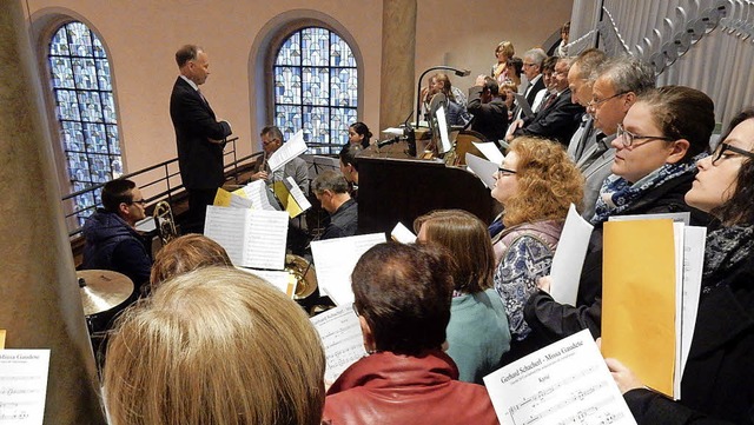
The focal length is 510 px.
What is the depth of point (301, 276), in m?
2.582
